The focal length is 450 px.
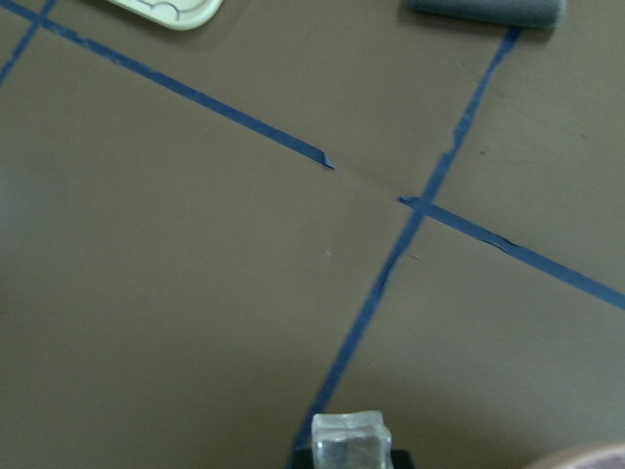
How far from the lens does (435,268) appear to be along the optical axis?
12.93 inches

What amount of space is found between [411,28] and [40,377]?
1.338 feet

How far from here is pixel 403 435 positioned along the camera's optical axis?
1.010 feet

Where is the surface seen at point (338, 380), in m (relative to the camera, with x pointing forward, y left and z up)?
(0.321, -0.018, -0.105)

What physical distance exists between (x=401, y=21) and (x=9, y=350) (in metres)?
0.417

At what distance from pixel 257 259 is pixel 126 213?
0.119 meters

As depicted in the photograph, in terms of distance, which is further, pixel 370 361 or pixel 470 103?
pixel 470 103

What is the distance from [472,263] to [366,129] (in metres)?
0.131

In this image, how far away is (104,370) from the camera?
13.65 inches

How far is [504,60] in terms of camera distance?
0.355 meters

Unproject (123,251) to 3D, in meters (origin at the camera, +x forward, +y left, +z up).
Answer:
(0.365, 0.154, -0.015)

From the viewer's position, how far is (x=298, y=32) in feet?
1.265

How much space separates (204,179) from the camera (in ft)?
1.210

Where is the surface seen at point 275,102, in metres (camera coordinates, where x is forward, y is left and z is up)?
(0.374, 0.031, 0.109)

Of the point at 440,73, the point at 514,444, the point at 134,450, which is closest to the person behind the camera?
the point at 514,444

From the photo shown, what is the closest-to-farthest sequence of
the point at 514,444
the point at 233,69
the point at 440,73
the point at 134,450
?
the point at 514,444 → the point at 134,450 → the point at 440,73 → the point at 233,69

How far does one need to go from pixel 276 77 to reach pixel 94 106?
16.5 centimetres

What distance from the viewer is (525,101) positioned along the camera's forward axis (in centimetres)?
34.5

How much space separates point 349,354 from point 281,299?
0.209 ft

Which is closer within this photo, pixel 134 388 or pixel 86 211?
pixel 134 388

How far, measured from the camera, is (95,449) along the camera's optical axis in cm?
33.5

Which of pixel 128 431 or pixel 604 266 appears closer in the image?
pixel 604 266

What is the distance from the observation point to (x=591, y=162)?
1.079ft
